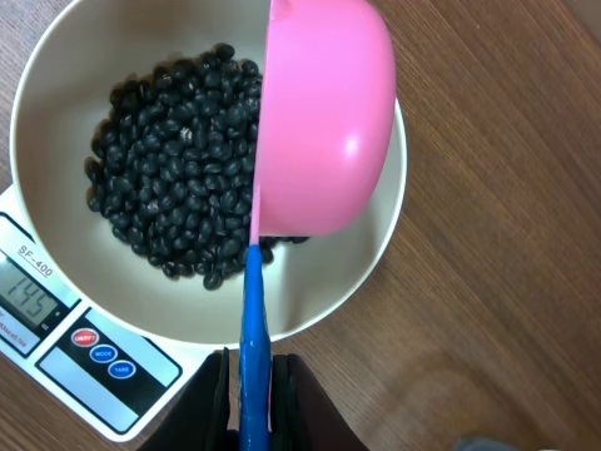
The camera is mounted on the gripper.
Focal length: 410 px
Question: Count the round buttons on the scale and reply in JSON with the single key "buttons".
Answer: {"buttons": 3}

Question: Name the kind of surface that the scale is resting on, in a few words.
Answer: A brown wood-grain surface

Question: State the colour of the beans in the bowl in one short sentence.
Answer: The beans are black.

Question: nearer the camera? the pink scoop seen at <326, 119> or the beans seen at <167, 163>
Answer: pink scoop

